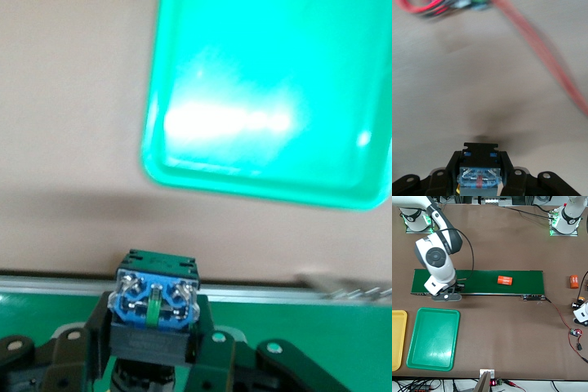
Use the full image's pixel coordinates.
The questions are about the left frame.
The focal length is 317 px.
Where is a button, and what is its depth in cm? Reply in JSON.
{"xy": [155, 306], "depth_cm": 12.6}
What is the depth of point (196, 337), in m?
0.125
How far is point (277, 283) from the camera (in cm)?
34.5
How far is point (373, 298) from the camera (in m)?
0.286
